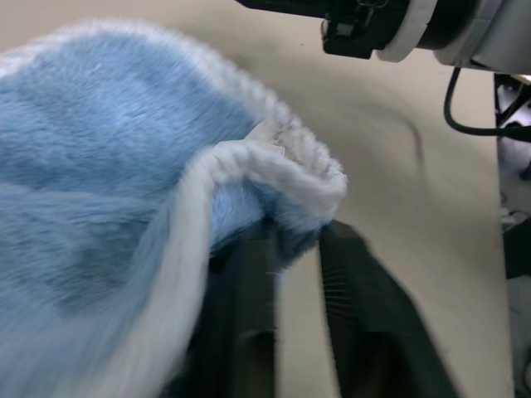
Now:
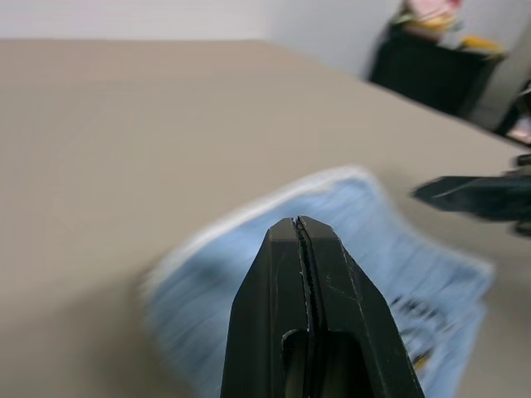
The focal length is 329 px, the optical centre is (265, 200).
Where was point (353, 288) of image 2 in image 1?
on the gripper
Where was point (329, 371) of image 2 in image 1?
on the gripper
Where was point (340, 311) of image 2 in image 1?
on the gripper
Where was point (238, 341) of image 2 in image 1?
on the gripper
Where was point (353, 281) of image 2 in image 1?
on the gripper
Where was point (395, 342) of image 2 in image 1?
on the gripper
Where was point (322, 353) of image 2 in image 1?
on the gripper
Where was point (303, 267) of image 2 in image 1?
on the gripper
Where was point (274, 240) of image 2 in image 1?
on the gripper
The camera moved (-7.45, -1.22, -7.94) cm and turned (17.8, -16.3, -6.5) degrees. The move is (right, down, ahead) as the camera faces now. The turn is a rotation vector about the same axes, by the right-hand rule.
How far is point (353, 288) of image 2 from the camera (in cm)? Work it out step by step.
Match in image 1: it moves with the camera, so can't triangulate
Estimated depth ≈ 6.7 cm
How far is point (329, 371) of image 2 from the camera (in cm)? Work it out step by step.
Match in image 1: it moves with the camera, so can't triangulate
Estimated depth ≈ 6.2 cm
